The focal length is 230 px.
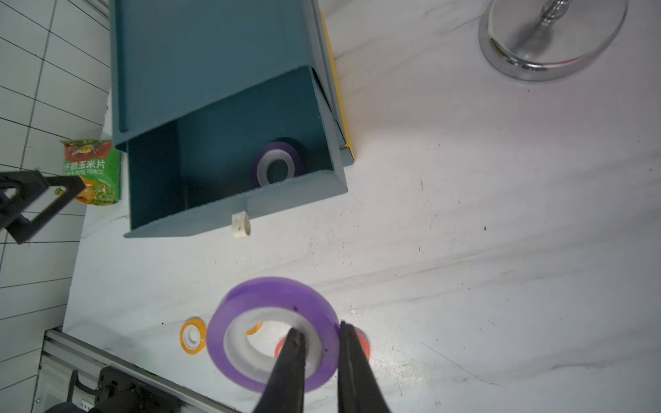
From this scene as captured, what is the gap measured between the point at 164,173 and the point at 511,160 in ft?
1.383

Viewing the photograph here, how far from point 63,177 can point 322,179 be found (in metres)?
0.283

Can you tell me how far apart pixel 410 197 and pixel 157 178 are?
31.3cm

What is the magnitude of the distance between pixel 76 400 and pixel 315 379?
691 mm

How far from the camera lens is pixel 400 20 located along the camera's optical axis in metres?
0.375

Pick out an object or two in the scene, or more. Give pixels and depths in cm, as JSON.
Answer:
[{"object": "purple tape roll", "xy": [279, 289], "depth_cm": 8.4}]

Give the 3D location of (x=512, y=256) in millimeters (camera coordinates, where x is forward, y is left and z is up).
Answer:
(297, -245, -60)

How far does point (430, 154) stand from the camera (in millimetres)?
339

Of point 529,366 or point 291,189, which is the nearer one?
point 291,189

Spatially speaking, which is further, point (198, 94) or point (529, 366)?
point (529, 366)

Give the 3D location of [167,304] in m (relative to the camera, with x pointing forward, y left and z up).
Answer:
(0.434, 0.291, -0.170)

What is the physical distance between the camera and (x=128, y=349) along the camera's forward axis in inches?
17.54

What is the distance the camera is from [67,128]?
532 millimetres

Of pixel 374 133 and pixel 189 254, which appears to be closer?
pixel 374 133

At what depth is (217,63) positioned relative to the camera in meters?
0.176

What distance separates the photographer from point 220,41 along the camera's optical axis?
179 millimetres

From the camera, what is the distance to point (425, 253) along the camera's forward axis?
0.326 m

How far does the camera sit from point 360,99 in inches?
14.86
